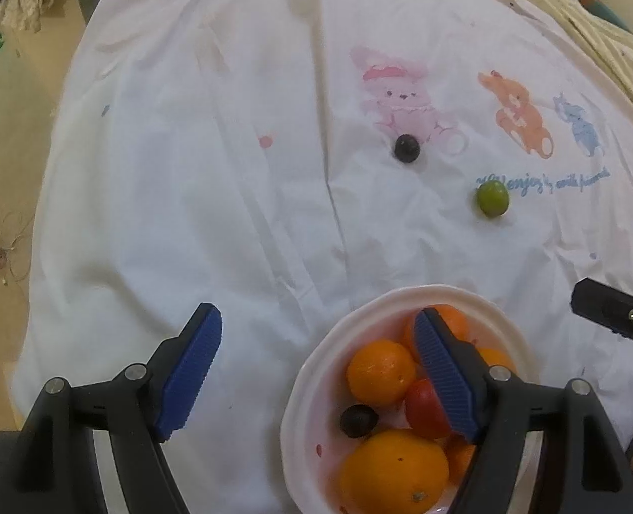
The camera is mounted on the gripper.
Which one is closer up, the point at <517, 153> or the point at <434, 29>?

the point at <517, 153>

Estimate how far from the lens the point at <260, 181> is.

215 millimetres

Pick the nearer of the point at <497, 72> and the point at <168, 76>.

the point at <168, 76>

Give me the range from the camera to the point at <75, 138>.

185 millimetres

